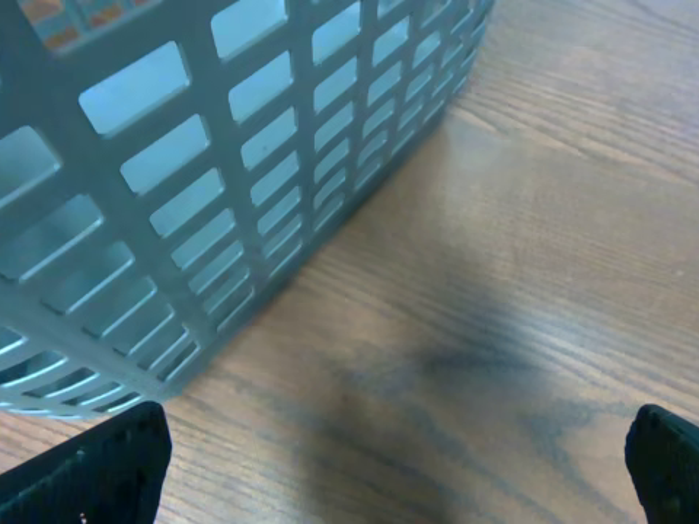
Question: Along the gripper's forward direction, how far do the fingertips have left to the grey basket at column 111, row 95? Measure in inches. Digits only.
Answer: 10.9

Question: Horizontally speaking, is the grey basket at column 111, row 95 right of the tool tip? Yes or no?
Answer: no

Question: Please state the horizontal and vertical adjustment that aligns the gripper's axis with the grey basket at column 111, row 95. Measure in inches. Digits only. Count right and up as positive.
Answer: (-7.8, 1.3)

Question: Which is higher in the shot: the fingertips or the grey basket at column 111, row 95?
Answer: the grey basket at column 111, row 95

